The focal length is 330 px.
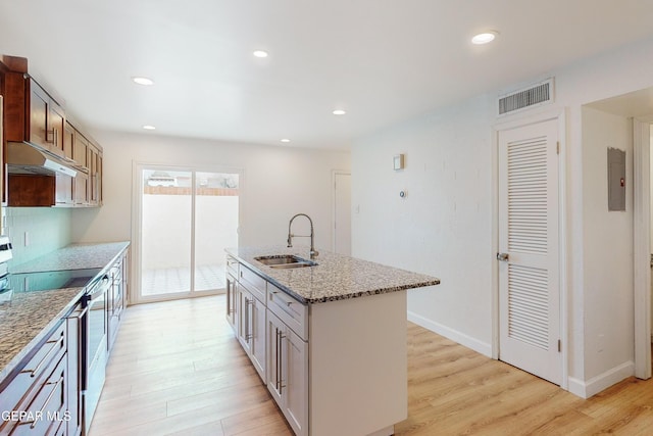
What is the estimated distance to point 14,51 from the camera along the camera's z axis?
2.29 metres

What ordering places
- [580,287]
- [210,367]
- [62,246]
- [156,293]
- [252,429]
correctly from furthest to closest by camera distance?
[156,293] > [62,246] > [210,367] > [580,287] > [252,429]

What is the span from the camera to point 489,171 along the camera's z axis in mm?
3047

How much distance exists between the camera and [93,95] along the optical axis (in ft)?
10.5

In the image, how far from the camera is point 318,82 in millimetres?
2871

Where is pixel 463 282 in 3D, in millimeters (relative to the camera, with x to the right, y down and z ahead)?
(1393, 652, 3316)

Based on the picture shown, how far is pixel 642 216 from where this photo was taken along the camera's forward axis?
2.62m

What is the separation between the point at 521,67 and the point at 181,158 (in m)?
4.51

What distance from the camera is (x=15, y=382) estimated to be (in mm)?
1077

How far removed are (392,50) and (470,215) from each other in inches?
70.1

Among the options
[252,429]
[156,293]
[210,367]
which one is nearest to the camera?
[252,429]

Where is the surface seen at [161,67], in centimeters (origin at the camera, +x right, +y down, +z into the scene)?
(-130, -118, 257)

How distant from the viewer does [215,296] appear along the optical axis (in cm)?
520

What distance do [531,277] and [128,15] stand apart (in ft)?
11.2

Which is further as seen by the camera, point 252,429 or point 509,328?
point 509,328

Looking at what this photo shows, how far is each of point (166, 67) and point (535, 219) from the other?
3201mm

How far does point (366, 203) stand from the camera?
4828mm

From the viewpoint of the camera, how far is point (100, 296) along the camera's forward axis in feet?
7.68

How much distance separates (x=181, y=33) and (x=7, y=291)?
5.90 ft

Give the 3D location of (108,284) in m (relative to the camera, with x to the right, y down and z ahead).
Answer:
(-1.80, 0.55, 2.71)

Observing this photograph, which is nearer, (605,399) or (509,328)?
(605,399)

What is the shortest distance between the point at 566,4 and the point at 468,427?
2.52 meters
